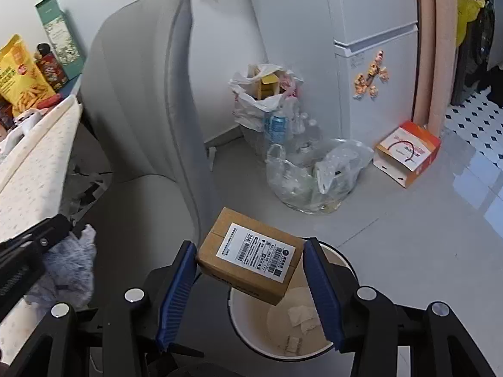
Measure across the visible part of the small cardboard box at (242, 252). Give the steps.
Actual size ≈ 4.4 cm
Endpoints: (206, 236), (292, 274)
Size in pixels = √((292 − 206)² + (274 − 236)²) = 94 px
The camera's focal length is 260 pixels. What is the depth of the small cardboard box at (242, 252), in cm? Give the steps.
Depth = focal length × actual size / size in pixels = 260 × 4.4 / 94 = 12.2 cm
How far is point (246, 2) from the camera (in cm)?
98.1
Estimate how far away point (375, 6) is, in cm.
62.7
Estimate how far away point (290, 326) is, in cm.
60.0
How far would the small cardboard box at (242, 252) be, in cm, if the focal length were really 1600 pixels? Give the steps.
Depth = focal length × actual size / size in pixels = 1600 × 4.4 / 94 = 74.9 cm
